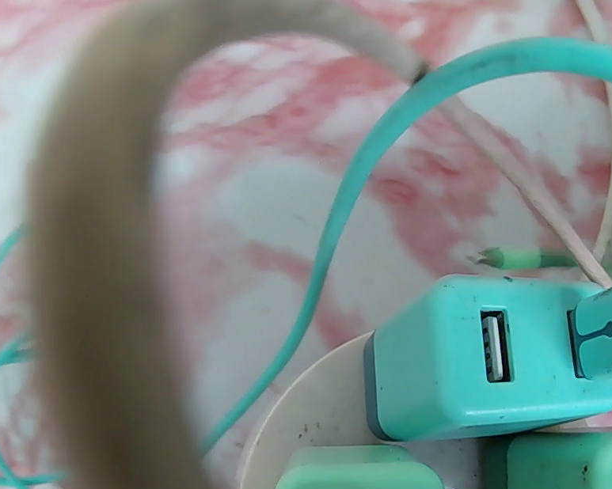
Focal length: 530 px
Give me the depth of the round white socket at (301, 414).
I'd say 11.6 cm.
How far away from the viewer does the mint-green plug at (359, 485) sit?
The depth is 6.9 cm.
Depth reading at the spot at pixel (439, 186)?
17.2 cm, roughly.
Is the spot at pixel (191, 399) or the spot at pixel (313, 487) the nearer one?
The spot at pixel (313, 487), it seems.
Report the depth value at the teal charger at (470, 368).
It's 8.1 cm away.
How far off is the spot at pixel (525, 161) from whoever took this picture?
Estimated at 17.4 cm.
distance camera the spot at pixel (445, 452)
It's roughly 11.7 cm from the lens.
